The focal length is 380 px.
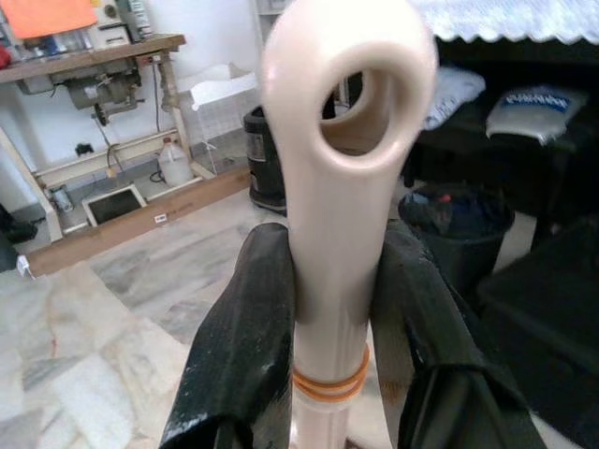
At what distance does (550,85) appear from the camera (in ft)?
3.045

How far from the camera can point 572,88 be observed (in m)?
0.905

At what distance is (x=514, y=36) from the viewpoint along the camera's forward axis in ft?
2.796

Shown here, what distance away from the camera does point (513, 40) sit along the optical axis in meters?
0.869

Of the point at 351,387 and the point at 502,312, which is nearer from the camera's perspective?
the point at 351,387

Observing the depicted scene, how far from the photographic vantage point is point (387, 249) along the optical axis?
0.087 meters

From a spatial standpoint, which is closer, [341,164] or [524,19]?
[341,164]

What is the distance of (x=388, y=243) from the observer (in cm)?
8.8

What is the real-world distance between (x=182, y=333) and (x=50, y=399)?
35.4cm

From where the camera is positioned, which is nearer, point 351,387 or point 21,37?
point 351,387

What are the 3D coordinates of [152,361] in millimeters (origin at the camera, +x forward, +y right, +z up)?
(1041, -413, -375)

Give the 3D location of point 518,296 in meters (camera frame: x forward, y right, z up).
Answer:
(0.794, 0.448, -0.151)

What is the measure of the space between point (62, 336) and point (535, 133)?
4.620 feet

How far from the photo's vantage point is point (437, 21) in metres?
0.980

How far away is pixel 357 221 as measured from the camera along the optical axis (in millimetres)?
72

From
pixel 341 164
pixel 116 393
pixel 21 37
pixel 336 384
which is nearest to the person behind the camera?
pixel 341 164

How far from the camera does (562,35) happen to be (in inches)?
30.85

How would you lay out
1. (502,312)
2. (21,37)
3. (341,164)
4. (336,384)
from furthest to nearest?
(21,37)
(502,312)
(336,384)
(341,164)

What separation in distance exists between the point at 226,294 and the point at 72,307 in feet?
4.733

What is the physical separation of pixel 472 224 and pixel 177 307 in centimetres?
89.4

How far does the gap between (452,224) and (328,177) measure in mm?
949

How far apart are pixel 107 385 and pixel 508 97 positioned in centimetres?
127.1

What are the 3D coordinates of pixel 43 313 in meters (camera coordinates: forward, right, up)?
(1.266, -0.864, -0.298)
